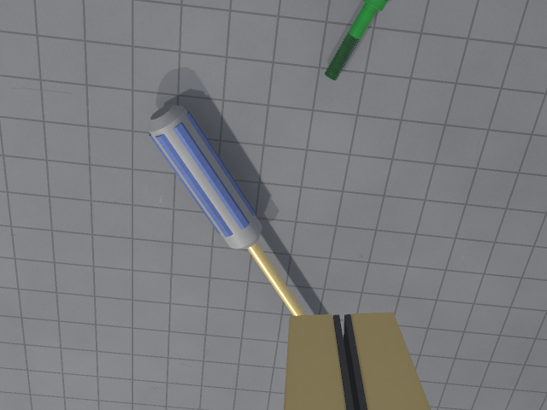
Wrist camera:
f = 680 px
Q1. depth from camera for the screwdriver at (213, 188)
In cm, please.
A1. about 24.8 centimetres

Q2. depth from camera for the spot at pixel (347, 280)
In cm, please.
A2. about 28.9 centimetres

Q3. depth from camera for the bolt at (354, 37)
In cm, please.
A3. about 22.7 centimetres

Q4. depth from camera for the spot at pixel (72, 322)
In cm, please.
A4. about 30.4 centimetres

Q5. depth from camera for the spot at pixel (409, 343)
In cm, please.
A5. about 30.7 centimetres

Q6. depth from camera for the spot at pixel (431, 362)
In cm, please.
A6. about 31.3 centimetres

